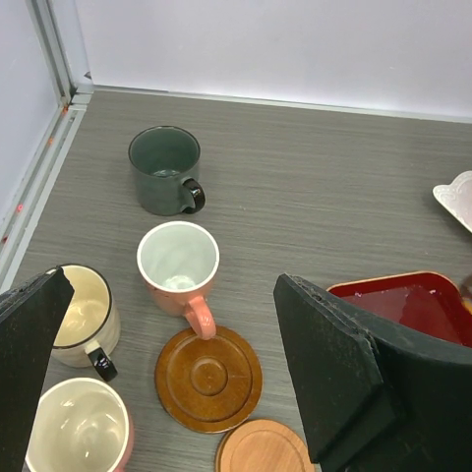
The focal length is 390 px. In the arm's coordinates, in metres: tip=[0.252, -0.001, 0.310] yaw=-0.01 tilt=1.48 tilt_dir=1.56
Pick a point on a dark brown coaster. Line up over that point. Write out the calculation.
Dark brown coaster: pixel (209, 381)
Going straight down, the gripper lands at: (179, 415)
Gap right in the picture: about 0.033 m
Gap up in the picture: about 0.033 m
Picture right, in the arm's axes = (cos(yaw), sin(yaw)) = (cos(-0.01), sin(-0.01)) = (1.000, -0.010)
Picture up, in the arm's axes = (-sin(yaw), cos(yaw)) = (0.010, 1.000)
Move = gap right * picture right + gap up * picture up = 0.033 * (1.000, -0.010) + 0.033 * (0.010, 1.000) = (0.033, 0.033) m
Target = tip + move = (0.252, -0.001) + (0.033, 0.033) = (0.285, 0.032) m
Length of the move = sqrt(0.033^2 + 0.033^2) = 0.047 m
Lined up before the move (within 0.02 m)? 0.047 >= 0.02, so no
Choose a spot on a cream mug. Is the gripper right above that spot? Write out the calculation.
Cream mug: pixel (179, 253)
Going straight down, the gripper lands at: (179, 415)
Gap right in the picture: about 0.003 m
Gap up in the picture: about 0.162 m
Picture right, in the arm's axes = (cos(yaw), sin(yaw)) = (cos(-0.01), sin(-0.01)) = (1.000, -0.010)
Picture up, in the arm's axes = (-sin(yaw), cos(yaw)) = (0.010, 1.000)
Move = gap right * picture right + gap up * picture up = 0.003 * (1.000, -0.010) + 0.162 * (0.010, 1.000) = (0.005, 0.162) m
Target = tip + move = (0.252, -0.001) + (0.005, 0.162) = (0.257, 0.161) m
Length of the move = sqrt(0.005^2 + 0.162^2) = 0.162 m
Lined up (within 0.02 m)? 0.162 >= 0.02, so no
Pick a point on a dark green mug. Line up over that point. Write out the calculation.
Dark green mug: pixel (163, 152)
Going straight down, the gripper lands at: (179, 415)
Gap right in the picture: about -0.016 m
Gap up in the picture: about 0.325 m
Picture right, in the arm's axes = (cos(yaw), sin(yaw)) = (cos(-0.01), sin(-0.01)) = (1.000, -0.010)
Picture up, in the arm's axes = (-sin(yaw), cos(yaw)) = (0.010, 1.000)
Move = gap right * picture right + gap up * picture up = -0.016 * (1.000, -0.010) + 0.325 * (0.010, 1.000) = (-0.013, 0.325) m
Target = tip + move = (0.252, -0.001) + (-0.013, 0.325) = (0.239, 0.324) m
Length of the move = sqrt((-0.013)^2 + 0.325^2) = 0.325 m
Lined up before the move (within 0.02 m)? 0.325 >= 0.02, so no
